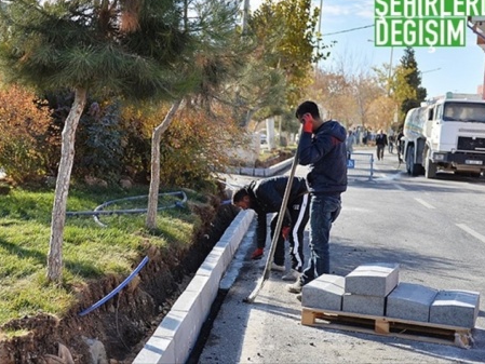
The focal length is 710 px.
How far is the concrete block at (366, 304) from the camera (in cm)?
567.2
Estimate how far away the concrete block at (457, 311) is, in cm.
539.5
